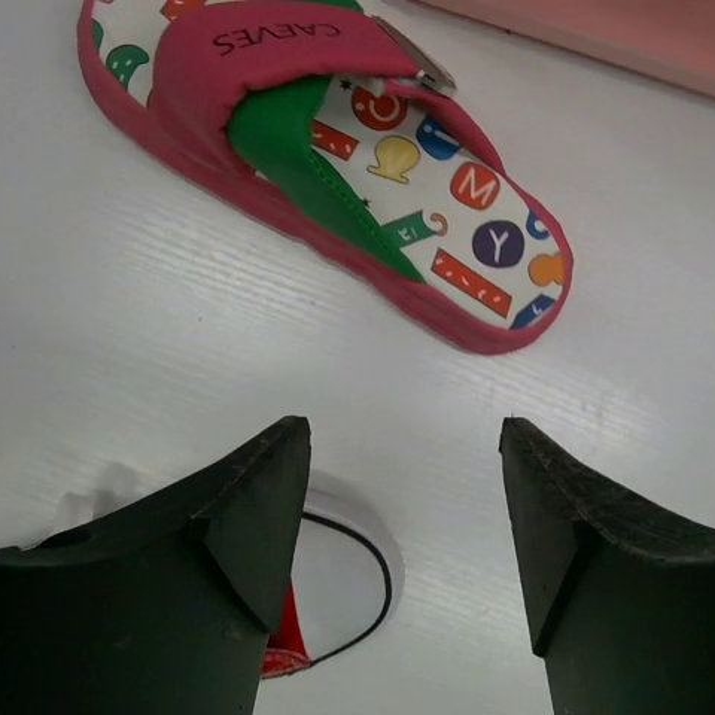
**Question:** Approach-axis distance from fingertips to the patterned flip-flop at (306,112), please.
**Answer:** It's 124mm.

**Question:** I need to line up with the patterned flip-flop at (306,112). How far sideways?
**Answer:** 38mm to the left or so.

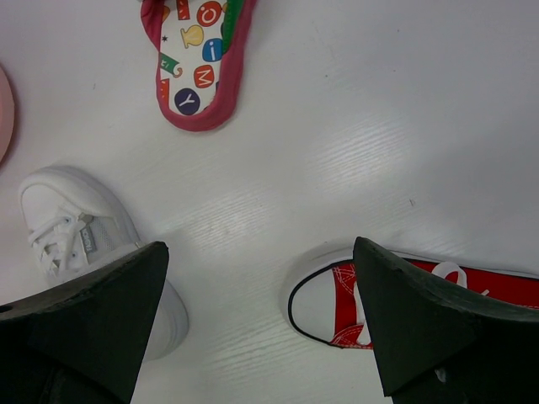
**Question:** Approach-axis distance from fingertips to the flip-flop at (199,35), please.
**Answer:** It's 243mm.

**Question:** I need to line up with the flip-flop at (199,35). How far sideways?
**Answer:** 62mm to the left or so.

